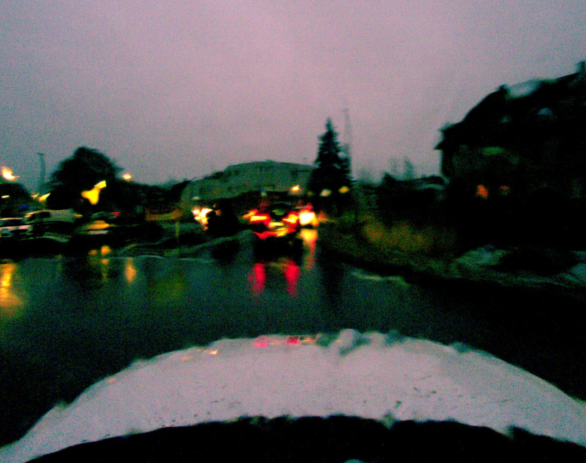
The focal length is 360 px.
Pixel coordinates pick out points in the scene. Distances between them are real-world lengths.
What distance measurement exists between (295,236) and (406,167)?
1160 cm

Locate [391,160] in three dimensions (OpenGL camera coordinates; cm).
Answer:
(710, 508, -2485)

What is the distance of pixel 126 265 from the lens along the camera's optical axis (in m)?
13.1

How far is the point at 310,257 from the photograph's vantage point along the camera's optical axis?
24.4 metres

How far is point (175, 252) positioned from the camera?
41.9ft

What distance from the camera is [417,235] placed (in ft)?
31.4

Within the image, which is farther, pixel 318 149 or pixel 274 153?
pixel 318 149

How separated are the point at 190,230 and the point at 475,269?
11684 mm

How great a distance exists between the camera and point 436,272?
6839 millimetres

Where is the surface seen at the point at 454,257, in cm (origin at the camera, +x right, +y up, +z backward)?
(375, -59, -810)

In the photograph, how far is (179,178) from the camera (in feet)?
150

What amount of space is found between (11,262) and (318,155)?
43624 mm

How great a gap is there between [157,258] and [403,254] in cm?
758

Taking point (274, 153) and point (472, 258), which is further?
point (274, 153)

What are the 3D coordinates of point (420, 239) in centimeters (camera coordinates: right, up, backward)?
(347, -20, -953)

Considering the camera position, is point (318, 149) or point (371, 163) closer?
point (371, 163)

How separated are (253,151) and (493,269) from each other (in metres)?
36.9

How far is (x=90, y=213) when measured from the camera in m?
58.6

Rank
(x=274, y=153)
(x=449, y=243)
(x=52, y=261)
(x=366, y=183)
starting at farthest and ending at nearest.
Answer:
(x=274, y=153) > (x=366, y=183) > (x=52, y=261) > (x=449, y=243)

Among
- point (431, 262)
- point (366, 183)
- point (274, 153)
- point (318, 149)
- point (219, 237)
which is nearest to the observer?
point (431, 262)

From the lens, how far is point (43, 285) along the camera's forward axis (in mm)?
7989

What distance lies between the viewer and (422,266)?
760cm

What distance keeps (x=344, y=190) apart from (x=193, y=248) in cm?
1737
